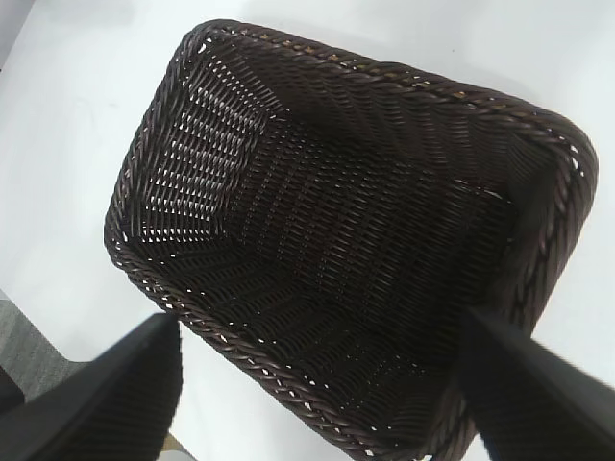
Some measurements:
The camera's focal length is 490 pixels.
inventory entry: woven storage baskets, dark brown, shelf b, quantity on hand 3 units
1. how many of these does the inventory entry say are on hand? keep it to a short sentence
the entry says 3 units are on hand.
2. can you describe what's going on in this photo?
a dark brown, roughly rectangular container with nothing in it sits on a pale, whitish surface, seen from above. two blurry dark gripper fingers poke in near the bottom corners, and there's a patch of grey at the lower left.
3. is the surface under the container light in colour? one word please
yes
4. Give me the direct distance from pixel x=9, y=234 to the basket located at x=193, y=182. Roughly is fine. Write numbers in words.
Twelve inches.
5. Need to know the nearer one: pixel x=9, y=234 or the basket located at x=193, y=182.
The basket located at x=193, y=182.
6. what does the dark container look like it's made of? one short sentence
it looks like woven wicker or a plastic imitation of it.
